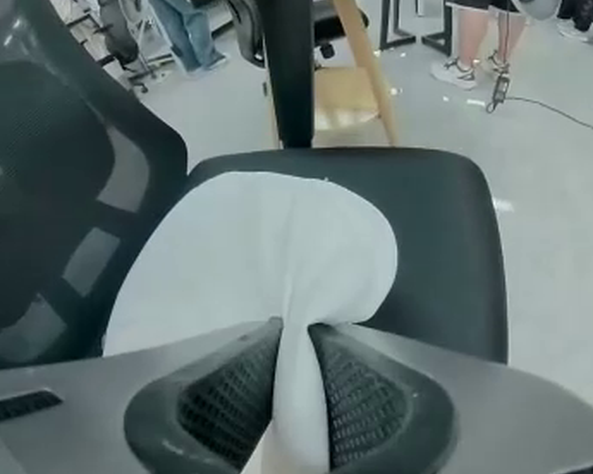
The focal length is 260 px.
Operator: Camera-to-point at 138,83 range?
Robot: approx. 214 centimeters
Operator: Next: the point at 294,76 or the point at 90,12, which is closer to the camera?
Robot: the point at 294,76
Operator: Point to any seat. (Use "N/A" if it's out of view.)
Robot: 447,232
